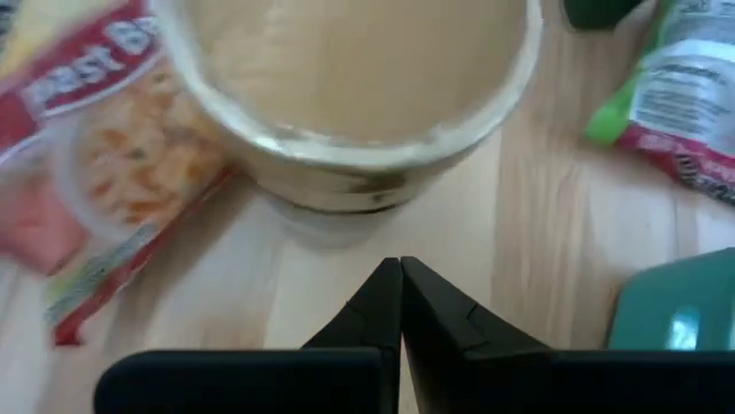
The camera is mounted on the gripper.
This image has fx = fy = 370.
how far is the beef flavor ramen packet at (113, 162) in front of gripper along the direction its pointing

1.1 centimeters

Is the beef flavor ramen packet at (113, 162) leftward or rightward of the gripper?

left

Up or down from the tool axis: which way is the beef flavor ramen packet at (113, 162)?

up

